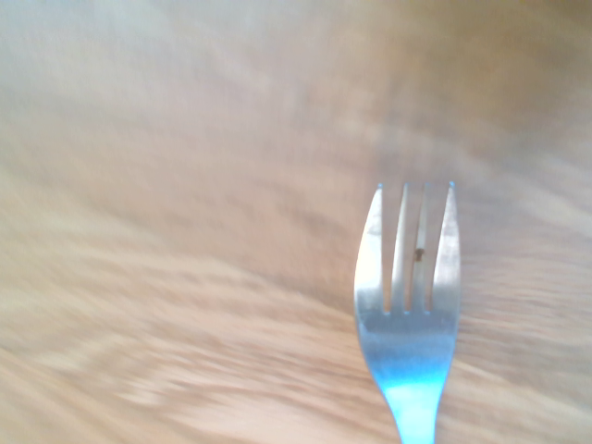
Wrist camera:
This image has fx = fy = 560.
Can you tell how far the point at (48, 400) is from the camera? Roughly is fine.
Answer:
Approx. 18 centimeters.
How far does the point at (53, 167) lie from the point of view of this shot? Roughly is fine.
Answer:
Approx. 17 centimeters.
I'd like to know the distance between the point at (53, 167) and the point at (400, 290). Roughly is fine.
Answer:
Approx. 11 centimeters.
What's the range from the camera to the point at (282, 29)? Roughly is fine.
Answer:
Approx. 17 centimeters.
